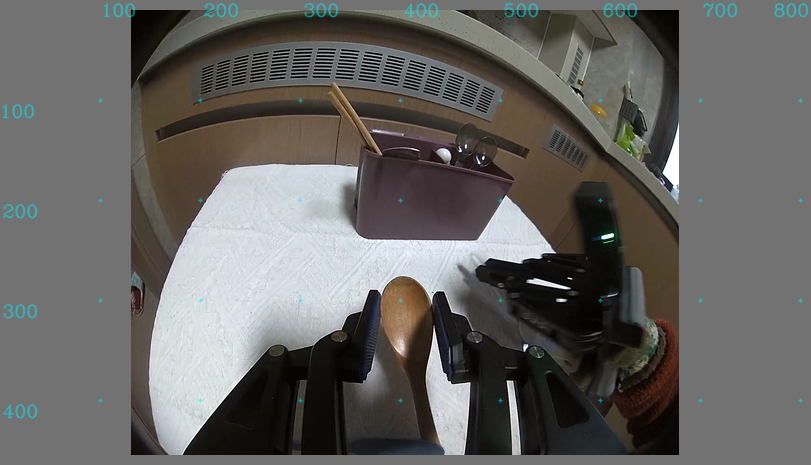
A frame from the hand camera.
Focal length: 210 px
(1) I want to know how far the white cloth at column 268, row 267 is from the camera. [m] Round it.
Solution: 0.18 m
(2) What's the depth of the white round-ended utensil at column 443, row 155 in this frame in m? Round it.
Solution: 0.25 m
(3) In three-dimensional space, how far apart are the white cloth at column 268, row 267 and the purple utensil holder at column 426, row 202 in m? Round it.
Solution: 0.18 m
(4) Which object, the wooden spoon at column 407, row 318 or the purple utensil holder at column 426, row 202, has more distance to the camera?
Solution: the purple utensil holder
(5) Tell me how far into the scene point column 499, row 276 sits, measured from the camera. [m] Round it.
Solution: 0.19 m
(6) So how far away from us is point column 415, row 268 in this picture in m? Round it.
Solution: 0.23 m
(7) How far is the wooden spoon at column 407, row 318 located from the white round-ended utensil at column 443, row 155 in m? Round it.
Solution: 0.21 m
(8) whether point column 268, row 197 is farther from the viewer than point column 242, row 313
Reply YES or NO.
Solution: YES
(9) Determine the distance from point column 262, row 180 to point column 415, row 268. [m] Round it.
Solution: 0.28 m
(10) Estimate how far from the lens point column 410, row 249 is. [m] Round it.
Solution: 0.25 m
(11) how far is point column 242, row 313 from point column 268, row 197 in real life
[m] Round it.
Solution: 0.17 m
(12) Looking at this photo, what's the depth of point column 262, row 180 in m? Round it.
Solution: 0.27 m
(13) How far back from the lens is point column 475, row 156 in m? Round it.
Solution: 0.26 m
